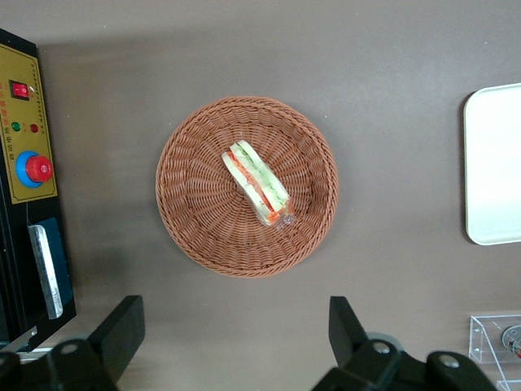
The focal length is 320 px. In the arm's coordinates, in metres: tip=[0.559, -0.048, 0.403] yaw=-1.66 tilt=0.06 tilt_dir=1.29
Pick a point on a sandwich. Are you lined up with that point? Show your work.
Sandwich: pixel (270, 199)
Going straight down, the gripper lands at: (265, 202)
Gap right in the picture: about 0.007 m
Gap up in the picture: about 0.005 m
Picture right, in the arm's axes = (cos(yaw), sin(yaw)) = (cos(-1.66), sin(-1.66)) = (-0.089, -0.996)
Picture up, in the arm's axes = (-sin(yaw), cos(yaw)) = (0.996, -0.089)
Move = gap right * picture right + gap up * picture up = 0.007 * (-0.089, -0.996) + 0.005 * (0.996, -0.089) = (0.004, -0.007) m
Target = tip + move = (0.559, -0.048) + (0.004, -0.007) = (0.563, -0.055) m
Distance to move = sqrt(0.004^2 + (-0.007)^2) = 0.008 m
Lined up (within 0.02 m)? 0.008 < 0.02, so yes
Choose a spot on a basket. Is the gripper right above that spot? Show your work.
Basket: pixel (208, 217)
Going straight down, the gripper lands at: (265, 202)
Gap right in the picture: about -0.105 m
Gap up in the picture: about -0.040 m
Picture right, in the arm's axes = (cos(yaw), sin(yaw)) = (cos(-1.66), sin(-1.66)) = (-0.089, -0.996)
Picture up, in the arm's axes = (-sin(yaw), cos(yaw)) = (0.996, -0.089)
Move = gap right * picture right + gap up * picture up = -0.105 * (-0.089, -0.996) + (-0.040) * (0.996, -0.089) = (-0.030, 0.108) m
Target = tip + move = (0.559, -0.048) + (-0.030, 0.108) = (0.529, 0.060) m
Distance to move = sqrt((-0.030)^2 + 0.108^2) = 0.112 m
Lined up (within 0.02 m)? 0.112 >= 0.02, so no
